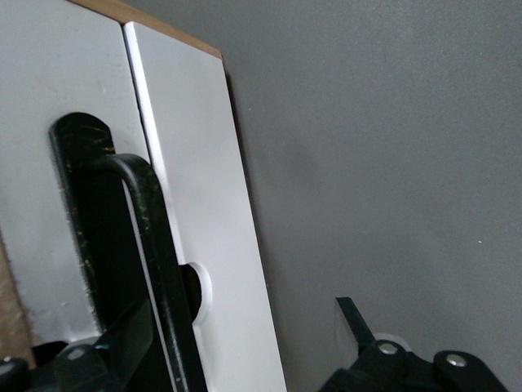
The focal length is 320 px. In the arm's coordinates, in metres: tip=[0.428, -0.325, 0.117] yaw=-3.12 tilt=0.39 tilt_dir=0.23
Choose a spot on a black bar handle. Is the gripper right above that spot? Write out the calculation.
Black bar handle: at (151, 245)
Where the gripper would land: (305, 246)
Error right in the image: about -0.022 m
Error up in the image: about 0.049 m
Image right, in the arm's axes = (cos(yaw), sin(yaw)) = (cos(-3.12), sin(-3.12)) = (-1.000, -0.022)
Image up, in the arm's axes = (-sin(yaw), cos(yaw)) = (0.022, -1.000)
Move = error right * image right + error up * image up = -0.022 * (-1.000, -0.022) + 0.049 * (0.022, -1.000) = (0.023, -0.049) m
Goal = tip + move = (0.428, -0.325) + (0.023, -0.049) = (0.451, -0.374) m
Length of the move = sqrt(0.023^2 + (-0.049)^2) = 0.054 m
Lined up (within 0.02 m)? 0.054 >= 0.02, so no
